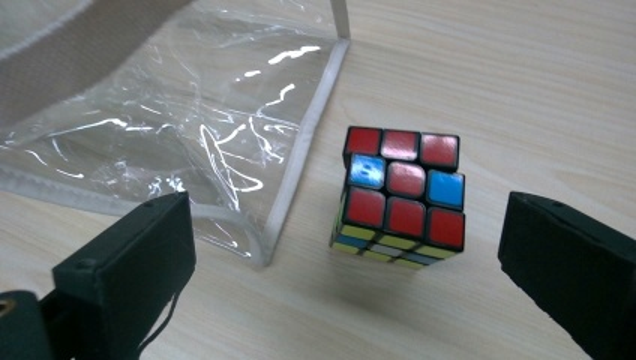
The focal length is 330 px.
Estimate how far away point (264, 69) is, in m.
0.266
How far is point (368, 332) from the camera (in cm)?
18.1
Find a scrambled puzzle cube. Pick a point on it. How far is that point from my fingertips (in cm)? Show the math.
Where the fingertips would meet: at (343, 198), depth ≈ 11.2 cm
Scrambled puzzle cube: at (401, 221), depth ≈ 14.6 cm
Forward = object depth − fingertip depth = 14.6 − 11.2 = 3.4 cm
Right of the fingertips ≈ 2.9 cm
Down from the fingertips ≈ 1.2 cm
Distance = √(forward² + right² + down²) = √(3.4² + 2.9² + 1.2²) = 4.6 cm
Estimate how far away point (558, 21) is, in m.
0.285
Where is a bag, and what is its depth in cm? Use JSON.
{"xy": [164, 93], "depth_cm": 26.0}
